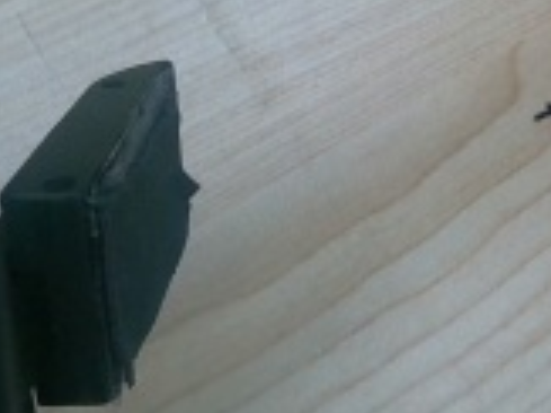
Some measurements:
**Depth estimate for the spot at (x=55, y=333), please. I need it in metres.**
0.083

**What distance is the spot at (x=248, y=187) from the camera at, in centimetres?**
17.2

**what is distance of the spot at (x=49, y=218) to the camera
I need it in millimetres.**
78

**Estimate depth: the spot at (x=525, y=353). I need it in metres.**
0.173

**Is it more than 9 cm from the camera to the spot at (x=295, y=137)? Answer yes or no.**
yes

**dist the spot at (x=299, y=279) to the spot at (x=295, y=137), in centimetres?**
3.4

